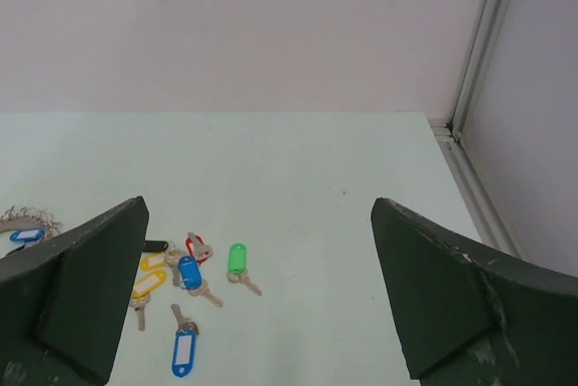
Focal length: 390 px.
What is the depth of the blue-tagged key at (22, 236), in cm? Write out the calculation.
True size ≈ 4.8 cm
Endpoints: (10, 238), (44, 233)
Size in pixels = sqrt((44 - 10)^2 + (238 - 233)^2) = 34 px
Depth = focal length * true size / size in pixels = 390 * 4.8 / 34 = 55.1 cm
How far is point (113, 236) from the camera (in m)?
0.117
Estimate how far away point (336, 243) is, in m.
0.519
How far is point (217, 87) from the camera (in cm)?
76.2
